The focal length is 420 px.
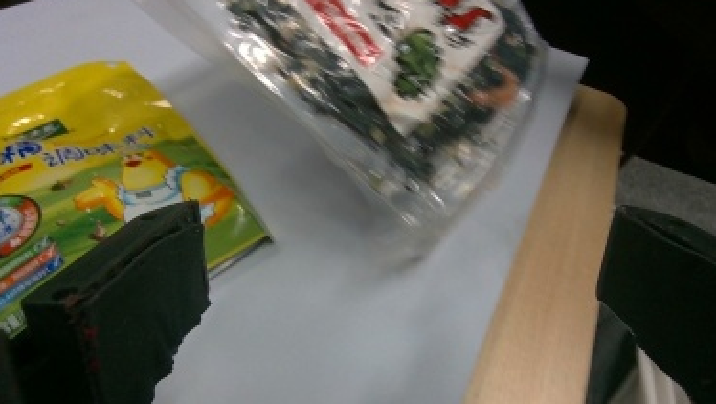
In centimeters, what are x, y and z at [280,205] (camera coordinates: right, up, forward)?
(-4.6, -0.2, 24.9)

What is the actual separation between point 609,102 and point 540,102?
109 mm

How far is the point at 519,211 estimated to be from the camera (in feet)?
0.874

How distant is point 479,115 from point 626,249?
0.438 feet

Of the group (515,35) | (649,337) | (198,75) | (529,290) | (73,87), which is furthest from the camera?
(198,75)

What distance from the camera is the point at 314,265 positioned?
0.222 meters

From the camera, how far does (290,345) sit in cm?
19.0

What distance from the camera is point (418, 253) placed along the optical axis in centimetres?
23.4

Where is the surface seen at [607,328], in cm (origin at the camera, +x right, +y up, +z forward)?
(16.4, -8.3, 26.7)

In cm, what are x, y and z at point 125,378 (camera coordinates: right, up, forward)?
(-3.6, -2.7, 6.3)

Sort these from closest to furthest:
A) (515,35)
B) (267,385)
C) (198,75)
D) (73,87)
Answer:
1. (267,385)
2. (515,35)
3. (73,87)
4. (198,75)

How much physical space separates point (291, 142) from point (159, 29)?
0.681 feet

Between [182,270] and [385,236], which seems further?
[385,236]

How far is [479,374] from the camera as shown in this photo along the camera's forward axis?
0.207 m

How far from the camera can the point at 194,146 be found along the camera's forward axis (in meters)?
0.260

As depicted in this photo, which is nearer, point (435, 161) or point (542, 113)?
point (435, 161)

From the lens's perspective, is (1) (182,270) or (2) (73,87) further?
(2) (73,87)

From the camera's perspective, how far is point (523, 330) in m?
0.227

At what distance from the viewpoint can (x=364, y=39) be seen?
0.602 ft

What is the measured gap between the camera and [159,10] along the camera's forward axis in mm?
174

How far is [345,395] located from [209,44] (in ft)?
0.517

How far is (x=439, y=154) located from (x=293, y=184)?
10.4cm

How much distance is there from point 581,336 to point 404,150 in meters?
0.148
